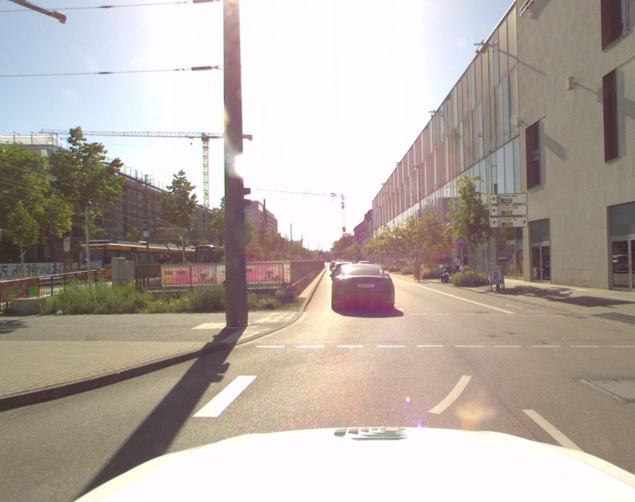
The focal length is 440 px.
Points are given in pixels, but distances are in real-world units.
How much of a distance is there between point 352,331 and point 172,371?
163 inches

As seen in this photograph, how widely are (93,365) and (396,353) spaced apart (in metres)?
4.36

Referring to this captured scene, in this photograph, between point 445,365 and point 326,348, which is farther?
point 326,348

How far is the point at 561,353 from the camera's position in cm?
672

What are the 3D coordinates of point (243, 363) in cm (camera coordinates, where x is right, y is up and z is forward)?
(-106, -166, 671)

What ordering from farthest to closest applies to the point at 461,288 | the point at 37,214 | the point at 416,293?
the point at 37,214
the point at 461,288
the point at 416,293

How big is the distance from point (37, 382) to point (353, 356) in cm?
419

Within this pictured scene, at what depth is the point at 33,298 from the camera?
49.9 feet

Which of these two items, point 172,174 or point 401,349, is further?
point 172,174

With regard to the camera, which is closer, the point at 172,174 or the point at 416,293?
the point at 416,293

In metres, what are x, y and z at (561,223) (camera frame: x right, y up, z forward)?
(12.54, 1.39, 21.33)

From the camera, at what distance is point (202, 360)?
22.9ft

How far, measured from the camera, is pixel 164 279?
1748cm

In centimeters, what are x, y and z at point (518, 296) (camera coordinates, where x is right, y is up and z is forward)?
(857, -191, 1784)

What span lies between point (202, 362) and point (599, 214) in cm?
1832

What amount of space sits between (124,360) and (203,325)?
155 inches

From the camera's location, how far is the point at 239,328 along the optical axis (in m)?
10.0

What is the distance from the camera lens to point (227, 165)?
1025cm

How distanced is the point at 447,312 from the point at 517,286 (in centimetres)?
1192

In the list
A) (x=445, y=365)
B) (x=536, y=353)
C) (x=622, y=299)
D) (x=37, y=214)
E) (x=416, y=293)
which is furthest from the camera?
(x=37, y=214)

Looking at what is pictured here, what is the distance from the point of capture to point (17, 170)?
6248cm

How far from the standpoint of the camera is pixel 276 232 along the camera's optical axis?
66501 mm

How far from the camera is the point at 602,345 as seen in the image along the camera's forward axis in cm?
739
